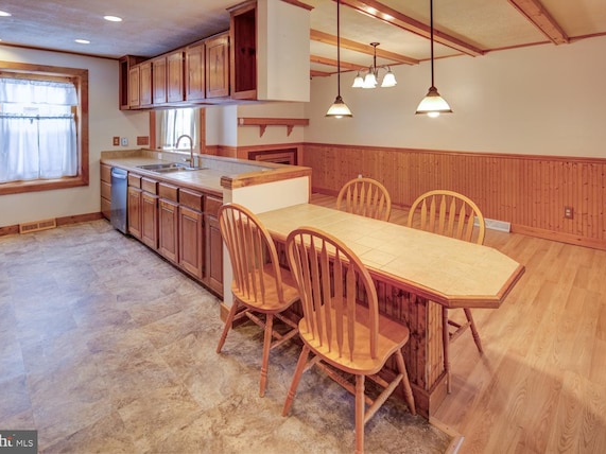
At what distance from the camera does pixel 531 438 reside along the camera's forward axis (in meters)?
1.74

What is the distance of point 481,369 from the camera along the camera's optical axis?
223 cm

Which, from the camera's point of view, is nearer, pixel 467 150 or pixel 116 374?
pixel 116 374

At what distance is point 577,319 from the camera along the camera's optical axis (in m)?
2.82

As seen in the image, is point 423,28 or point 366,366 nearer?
point 366,366

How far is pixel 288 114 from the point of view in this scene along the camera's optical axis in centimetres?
746

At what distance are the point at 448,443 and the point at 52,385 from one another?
1979 mm

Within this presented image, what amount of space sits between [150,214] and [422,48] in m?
3.86

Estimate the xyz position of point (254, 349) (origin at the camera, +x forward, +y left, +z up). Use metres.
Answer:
(2.43, 0.30, -0.76)

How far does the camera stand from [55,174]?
16.9 feet

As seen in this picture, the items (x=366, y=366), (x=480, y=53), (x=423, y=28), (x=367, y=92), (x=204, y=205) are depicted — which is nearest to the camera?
(x=366, y=366)

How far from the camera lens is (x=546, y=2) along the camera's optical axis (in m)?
3.21

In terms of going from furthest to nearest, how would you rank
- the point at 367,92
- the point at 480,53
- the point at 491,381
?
the point at 367,92, the point at 480,53, the point at 491,381

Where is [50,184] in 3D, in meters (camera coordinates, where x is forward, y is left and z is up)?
(5.05, 3.25, 0.55)

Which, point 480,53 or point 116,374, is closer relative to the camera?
point 116,374

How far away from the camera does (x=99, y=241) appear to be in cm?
457

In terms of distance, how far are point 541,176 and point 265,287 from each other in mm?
4256

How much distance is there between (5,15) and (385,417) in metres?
4.27

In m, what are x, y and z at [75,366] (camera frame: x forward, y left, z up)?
(2.22, 1.29, -0.79)

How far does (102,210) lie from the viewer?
218 inches

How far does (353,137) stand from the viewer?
708 cm

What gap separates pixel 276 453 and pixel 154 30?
12.2 ft

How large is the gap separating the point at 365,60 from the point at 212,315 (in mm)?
4612
